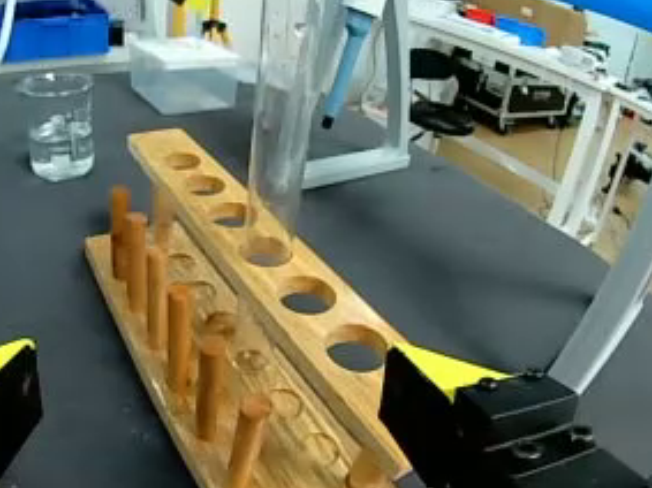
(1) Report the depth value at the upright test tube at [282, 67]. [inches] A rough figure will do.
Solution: 6 inches from the camera.
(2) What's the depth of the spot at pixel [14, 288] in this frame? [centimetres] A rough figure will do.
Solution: It's about 26 centimetres away.
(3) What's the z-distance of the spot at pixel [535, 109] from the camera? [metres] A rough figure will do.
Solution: It's 3.31 metres away.
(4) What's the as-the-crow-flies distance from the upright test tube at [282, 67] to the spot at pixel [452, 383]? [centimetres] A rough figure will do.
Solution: Around 11 centimetres, point to point.
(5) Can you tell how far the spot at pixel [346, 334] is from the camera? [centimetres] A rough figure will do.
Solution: Approximately 17 centimetres.
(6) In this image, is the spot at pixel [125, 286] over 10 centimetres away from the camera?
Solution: yes
